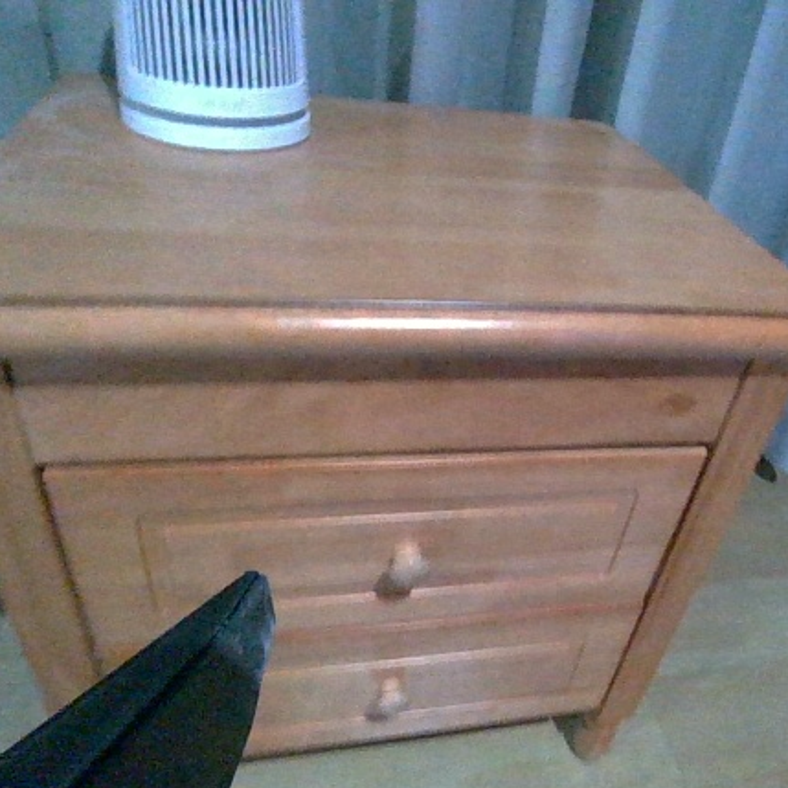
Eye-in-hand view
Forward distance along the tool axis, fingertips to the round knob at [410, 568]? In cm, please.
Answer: 28.2 cm
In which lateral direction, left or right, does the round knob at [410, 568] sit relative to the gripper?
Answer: Left
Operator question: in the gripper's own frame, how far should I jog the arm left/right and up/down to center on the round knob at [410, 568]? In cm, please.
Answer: 6.2 cm left and 22.2 cm down
